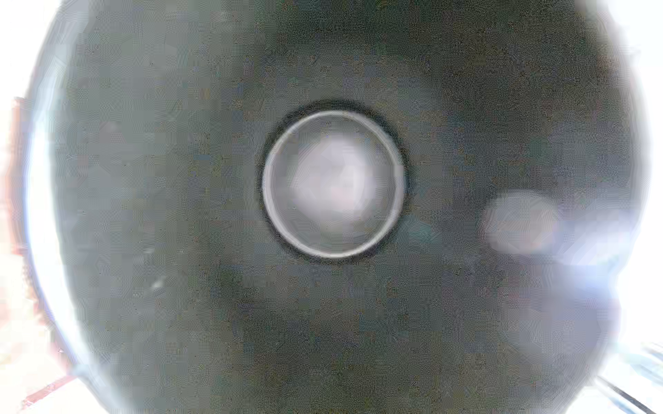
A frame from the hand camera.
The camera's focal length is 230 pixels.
Q: Range to the spot at pixel [582, 384]? In m, please. Leave out the unit.
A: 0.037
Q: Need the closer of the spot at pixel [317, 372] and the spot at pixel [606, 267] to the camera.
A: spot at pixel [606, 267]
Q: Estimate the distance that separates the spot at pixel [65, 353] and the spot at pixel [596, 21]. In m, please. Leave out the unit.
A: 0.108
